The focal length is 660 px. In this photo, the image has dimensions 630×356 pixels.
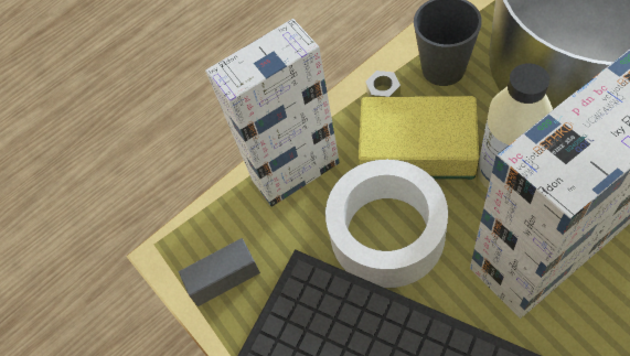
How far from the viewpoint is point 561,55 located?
0.572m

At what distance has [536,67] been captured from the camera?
0.522 meters

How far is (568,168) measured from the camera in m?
0.416

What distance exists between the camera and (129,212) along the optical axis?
174.7 centimetres

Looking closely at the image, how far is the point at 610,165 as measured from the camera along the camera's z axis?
1.357 ft

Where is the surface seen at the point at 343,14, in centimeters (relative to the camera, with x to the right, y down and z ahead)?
(8.6, -49.6, 199.0)

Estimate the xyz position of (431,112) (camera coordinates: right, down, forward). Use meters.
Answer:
(0.114, -0.064, 0.643)

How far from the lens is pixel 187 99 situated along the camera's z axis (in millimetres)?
1906

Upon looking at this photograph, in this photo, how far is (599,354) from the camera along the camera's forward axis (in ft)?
1.827

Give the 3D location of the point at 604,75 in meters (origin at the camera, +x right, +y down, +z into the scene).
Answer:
(0.194, -0.069, 0.446)

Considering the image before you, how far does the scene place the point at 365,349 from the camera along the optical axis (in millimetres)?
564

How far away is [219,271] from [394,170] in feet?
0.611

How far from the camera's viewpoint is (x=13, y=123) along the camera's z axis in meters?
1.942
